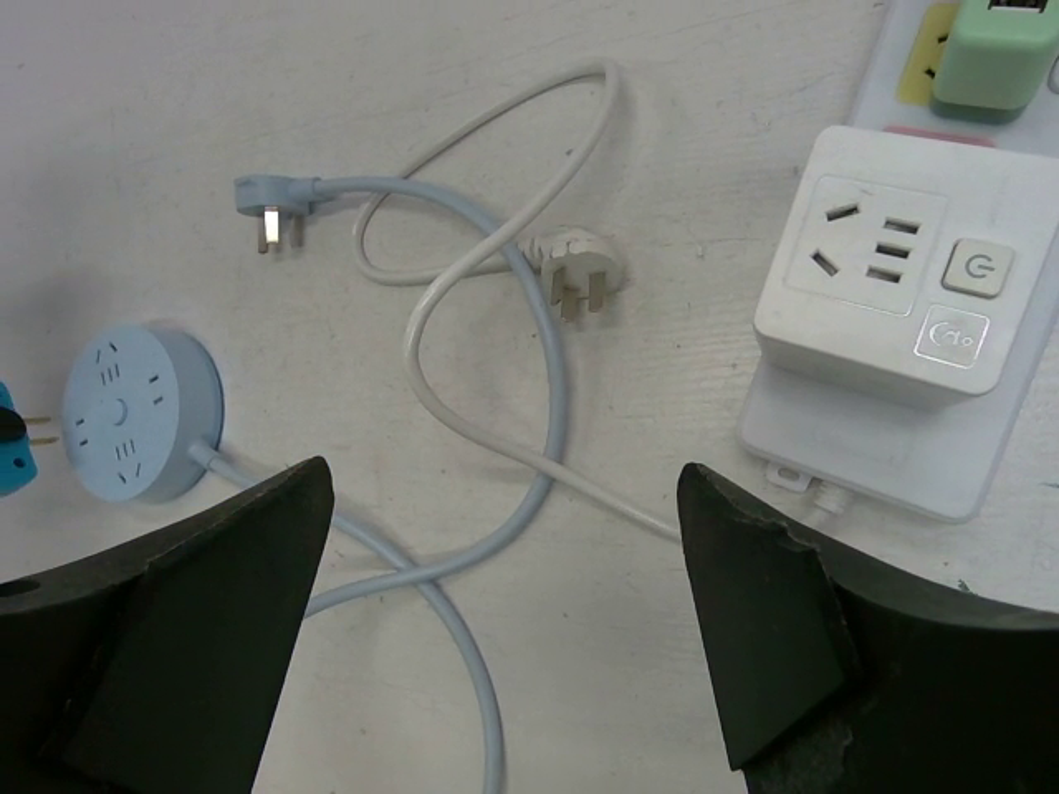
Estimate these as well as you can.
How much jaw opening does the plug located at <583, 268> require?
I'd estimate 3.2 cm.

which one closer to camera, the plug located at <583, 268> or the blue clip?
The plug.

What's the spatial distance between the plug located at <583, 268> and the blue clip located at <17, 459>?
About 31.3 cm.

